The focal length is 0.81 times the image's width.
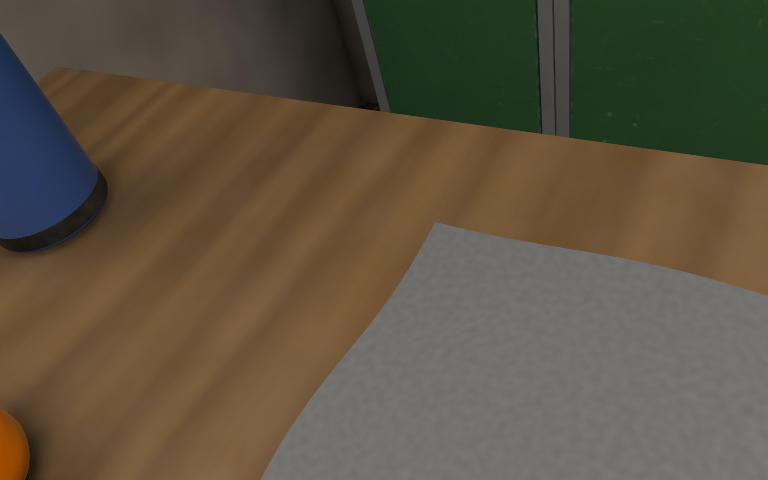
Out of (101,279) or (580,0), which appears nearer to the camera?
(101,279)

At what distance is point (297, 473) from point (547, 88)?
28.86 inches

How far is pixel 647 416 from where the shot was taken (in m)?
0.243

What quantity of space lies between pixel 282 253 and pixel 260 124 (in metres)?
0.131

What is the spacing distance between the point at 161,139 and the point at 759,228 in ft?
1.242

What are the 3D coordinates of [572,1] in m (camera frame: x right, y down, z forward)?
(0.229, -0.289, 0.762)

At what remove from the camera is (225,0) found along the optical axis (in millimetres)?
1239

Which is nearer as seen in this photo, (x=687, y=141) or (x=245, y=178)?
(x=245, y=178)

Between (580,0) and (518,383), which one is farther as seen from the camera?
(580,0)

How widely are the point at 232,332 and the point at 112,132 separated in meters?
0.241

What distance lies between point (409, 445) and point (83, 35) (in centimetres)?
97.6

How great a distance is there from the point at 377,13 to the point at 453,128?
23.05 inches

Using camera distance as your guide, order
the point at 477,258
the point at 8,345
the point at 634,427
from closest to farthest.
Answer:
1. the point at 634,427
2. the point at 477,258
3. the point at 8,345

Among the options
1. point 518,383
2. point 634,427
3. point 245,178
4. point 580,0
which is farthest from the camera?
point 580,0

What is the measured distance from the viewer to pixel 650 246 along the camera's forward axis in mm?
298

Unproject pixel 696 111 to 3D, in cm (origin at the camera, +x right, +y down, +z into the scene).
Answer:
(39.4, -16.2, 79.1)

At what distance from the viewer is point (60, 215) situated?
0.384 meters

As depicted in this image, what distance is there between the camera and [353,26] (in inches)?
62.02

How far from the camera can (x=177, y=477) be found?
0.269m

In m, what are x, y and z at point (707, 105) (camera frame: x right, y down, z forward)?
(0.401, -0.167, 0.778)

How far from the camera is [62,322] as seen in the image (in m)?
0.348

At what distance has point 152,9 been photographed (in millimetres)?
1097

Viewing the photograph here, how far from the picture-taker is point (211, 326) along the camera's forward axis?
323mm
